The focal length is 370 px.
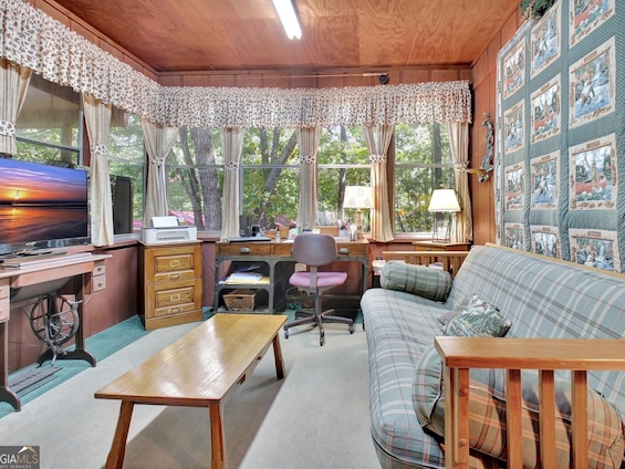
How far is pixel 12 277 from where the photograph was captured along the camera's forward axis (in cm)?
198

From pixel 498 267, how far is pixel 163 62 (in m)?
3.90

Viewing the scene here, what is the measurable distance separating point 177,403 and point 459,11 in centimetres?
331

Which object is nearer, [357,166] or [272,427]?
[272,427]

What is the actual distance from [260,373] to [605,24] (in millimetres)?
2650

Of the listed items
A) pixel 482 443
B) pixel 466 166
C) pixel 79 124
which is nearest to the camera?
pixel 482 443

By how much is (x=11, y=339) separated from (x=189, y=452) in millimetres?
1785

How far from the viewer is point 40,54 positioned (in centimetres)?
266

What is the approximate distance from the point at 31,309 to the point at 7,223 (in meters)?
0.82

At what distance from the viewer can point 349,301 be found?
163 inches

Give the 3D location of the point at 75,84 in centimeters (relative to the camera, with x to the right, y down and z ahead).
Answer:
(-189, -120, 300)

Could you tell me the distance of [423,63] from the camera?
3.91 meters

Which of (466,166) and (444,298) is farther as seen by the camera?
(466,166)

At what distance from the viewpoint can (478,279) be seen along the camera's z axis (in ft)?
7.62

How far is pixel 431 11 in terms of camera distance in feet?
9.55

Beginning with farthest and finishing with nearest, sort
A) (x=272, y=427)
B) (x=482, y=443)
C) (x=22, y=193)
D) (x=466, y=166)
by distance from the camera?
(x=466, y=166)
(x=22, y=193)
(x=272, y=427)
(x=482, y=443)

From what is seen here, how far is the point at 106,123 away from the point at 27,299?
5.54ft

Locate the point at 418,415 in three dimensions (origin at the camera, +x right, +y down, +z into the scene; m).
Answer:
(0.30, 0.51, 1.03)

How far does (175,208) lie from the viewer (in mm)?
4391

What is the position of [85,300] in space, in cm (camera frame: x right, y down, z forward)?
(-175, 51, 289)

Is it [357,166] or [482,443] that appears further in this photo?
[357,166]

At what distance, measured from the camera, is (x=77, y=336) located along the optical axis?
2.72 meters

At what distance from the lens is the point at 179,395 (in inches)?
53.7
